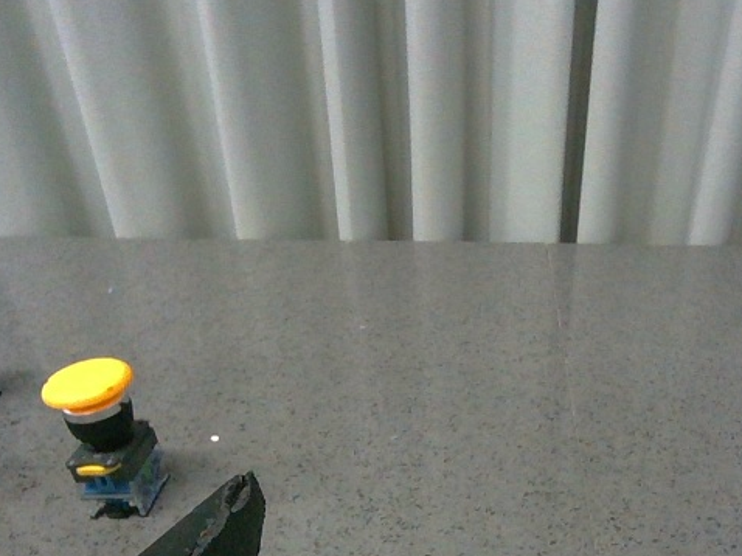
Measured along the approach axis, the fingertips are short of the yellow cap near <89, 385> by 160 mm.
With respect to the gripper tips, the lateral displacement of the yellow cap near <89, 385> is 171 mm left.
